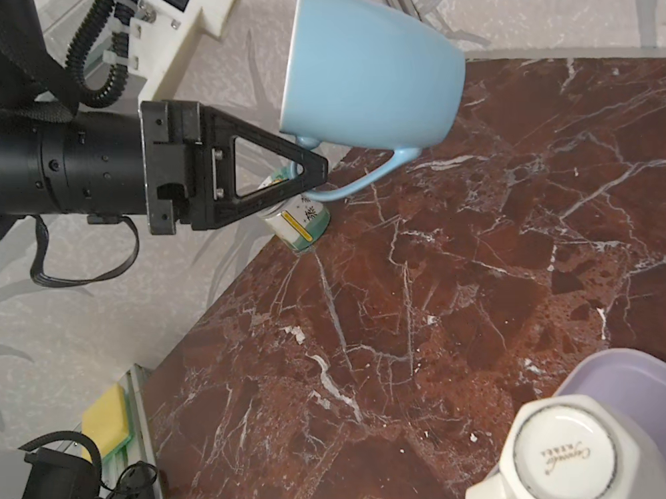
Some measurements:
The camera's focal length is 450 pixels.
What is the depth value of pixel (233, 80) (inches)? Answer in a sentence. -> From the viewpoint of this photo, pixel (233, 80) is 28.5 in away.
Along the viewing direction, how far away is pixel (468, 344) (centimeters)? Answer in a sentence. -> In this image, the depth of pixel (468, 344) is roughly 40.4 cm.
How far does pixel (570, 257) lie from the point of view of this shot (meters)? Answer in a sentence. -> Pixel (570, 257) has a depth from the camera of 0.394 m.
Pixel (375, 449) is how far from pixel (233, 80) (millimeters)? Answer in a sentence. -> The Euclidean distance from pixel (233, 80) to pixel (375, 449) measures 561 mm.
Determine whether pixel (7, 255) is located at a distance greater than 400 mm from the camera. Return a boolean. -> True
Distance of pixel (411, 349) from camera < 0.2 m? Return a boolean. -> False
